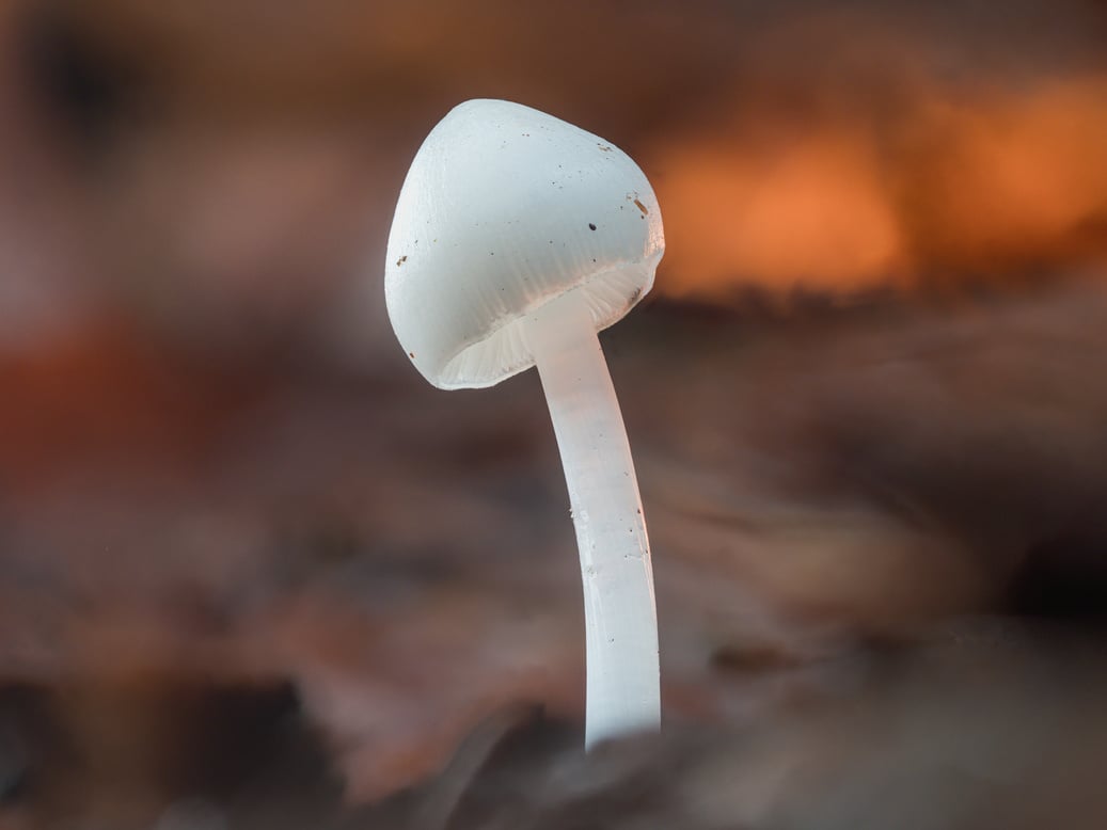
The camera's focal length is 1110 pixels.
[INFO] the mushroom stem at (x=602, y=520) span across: 0.3 centimetres
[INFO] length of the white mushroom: 3.0 centimetres
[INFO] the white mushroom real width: 1.1 centimetres
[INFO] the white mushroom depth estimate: 5.0 centimetres
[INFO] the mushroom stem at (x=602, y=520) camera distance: 5.2 centimetres
